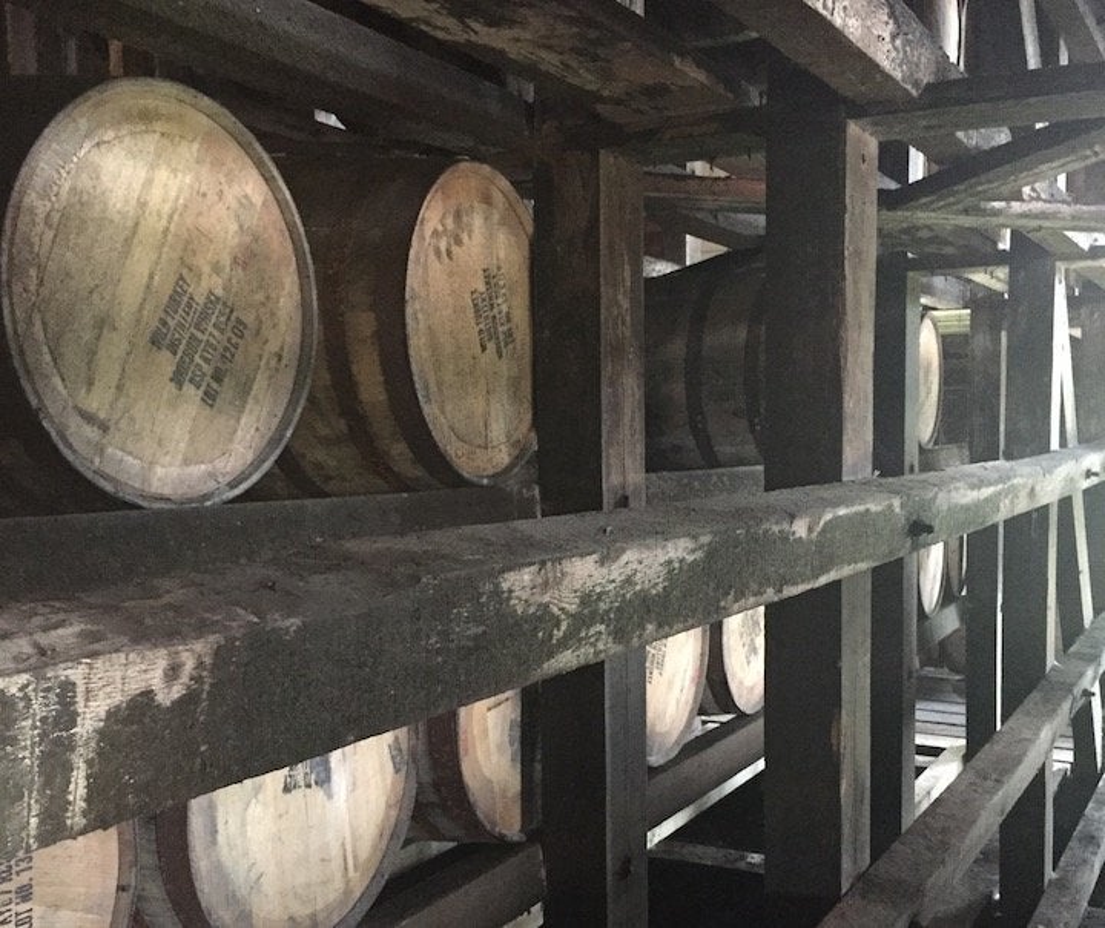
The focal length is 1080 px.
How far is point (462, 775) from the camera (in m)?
2.820
